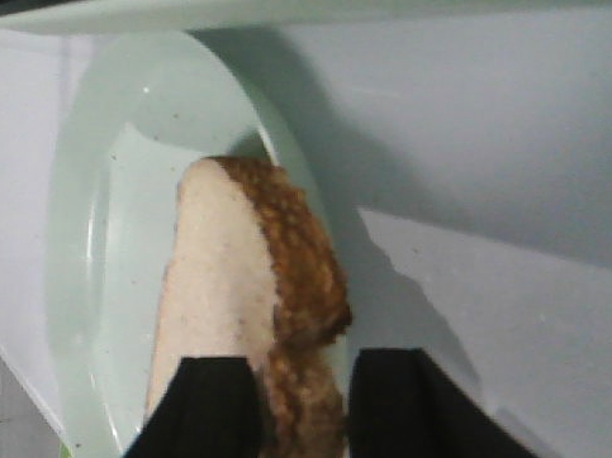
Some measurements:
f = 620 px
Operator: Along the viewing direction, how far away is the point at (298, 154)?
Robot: Depth: 15.4 centimeters.
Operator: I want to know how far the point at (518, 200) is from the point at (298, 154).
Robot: Roughly 5.4 centimeters.
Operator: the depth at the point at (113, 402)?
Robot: Close to 26.6 centimeters.
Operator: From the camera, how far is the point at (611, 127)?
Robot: 11.3 centimeters.
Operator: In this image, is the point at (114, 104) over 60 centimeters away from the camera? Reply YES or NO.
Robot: NO
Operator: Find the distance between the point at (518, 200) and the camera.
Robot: The depth is 12.6 centimeters.
